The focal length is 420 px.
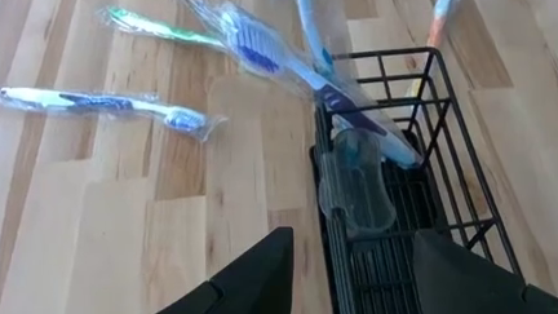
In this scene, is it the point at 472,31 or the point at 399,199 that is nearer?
the point at 399,199

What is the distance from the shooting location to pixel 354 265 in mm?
270

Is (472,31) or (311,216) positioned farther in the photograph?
(472,31)

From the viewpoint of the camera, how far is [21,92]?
1.241 feet

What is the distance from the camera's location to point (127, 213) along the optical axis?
0.314m

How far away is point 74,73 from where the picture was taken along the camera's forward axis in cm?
39.9

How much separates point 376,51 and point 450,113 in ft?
0.303

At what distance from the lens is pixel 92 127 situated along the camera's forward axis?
0.362 m

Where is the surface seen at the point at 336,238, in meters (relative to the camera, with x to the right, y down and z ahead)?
(0.029, 0.040, 0.203)

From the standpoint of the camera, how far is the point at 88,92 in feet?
1.256

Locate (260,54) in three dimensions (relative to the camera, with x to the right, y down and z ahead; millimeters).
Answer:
(-7, -40, 171)

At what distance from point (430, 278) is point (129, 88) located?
34.5 cm

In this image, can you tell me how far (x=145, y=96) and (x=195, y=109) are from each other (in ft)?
0.156

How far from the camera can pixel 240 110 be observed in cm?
35.8

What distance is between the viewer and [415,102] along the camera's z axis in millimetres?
272

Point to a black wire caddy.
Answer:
[398, 222]

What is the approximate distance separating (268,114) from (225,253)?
0.405ft

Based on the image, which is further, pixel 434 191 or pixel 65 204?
pixel 65 204
